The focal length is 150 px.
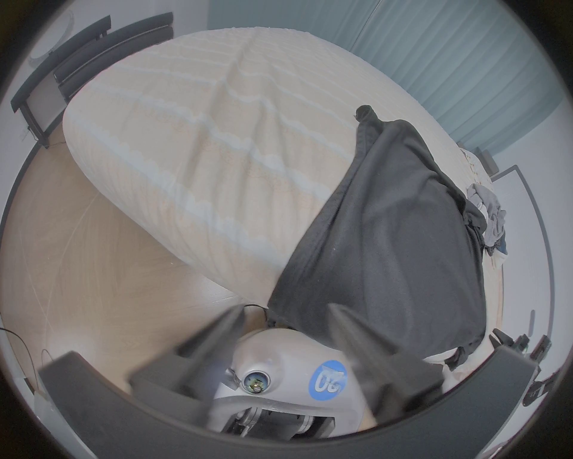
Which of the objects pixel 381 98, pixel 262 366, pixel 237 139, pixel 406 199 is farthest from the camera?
pixel 381 98

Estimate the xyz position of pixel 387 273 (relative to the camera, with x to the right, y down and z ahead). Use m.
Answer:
(0.110, 0.048, 0.147)

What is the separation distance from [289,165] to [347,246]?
95 mm

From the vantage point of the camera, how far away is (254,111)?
153 millimetres

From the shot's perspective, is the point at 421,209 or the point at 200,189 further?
the point at 421,209

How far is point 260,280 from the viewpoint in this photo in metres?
0.122

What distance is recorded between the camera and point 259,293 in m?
0.129

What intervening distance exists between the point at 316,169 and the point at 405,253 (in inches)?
5.67

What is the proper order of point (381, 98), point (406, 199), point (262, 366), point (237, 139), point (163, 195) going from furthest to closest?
point (381, 98) → point (262, 366) → point (406, 199) → point (237, 139) → point (163, 195)

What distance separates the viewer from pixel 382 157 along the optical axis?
0.636ft

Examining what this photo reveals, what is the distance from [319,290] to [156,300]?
0.532 metres

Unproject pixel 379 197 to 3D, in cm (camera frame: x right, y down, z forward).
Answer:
(11.1, -3.8, 16.6)

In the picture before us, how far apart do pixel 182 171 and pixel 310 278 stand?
14.4 centimetres

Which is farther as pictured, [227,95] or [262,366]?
[262,366]

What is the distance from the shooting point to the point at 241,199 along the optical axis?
12.3cm

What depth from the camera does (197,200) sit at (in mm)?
113

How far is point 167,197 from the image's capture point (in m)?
0.108

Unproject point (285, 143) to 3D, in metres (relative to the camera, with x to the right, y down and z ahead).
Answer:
(-0.001, -0.092, 0.154)

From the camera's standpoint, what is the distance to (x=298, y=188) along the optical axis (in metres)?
0.143

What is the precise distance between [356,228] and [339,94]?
0.286 m

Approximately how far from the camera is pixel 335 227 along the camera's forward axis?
13.7 centimetres

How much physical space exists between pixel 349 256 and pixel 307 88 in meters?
0.287

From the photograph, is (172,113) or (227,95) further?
(227,95)
